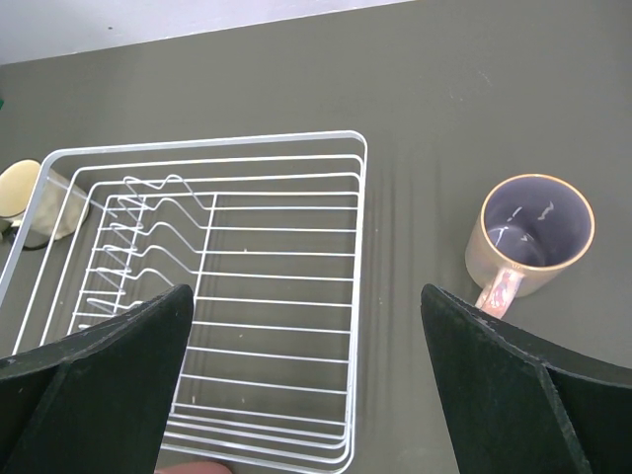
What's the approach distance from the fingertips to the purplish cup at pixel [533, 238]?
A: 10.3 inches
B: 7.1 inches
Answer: B
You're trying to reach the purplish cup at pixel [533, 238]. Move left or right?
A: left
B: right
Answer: B
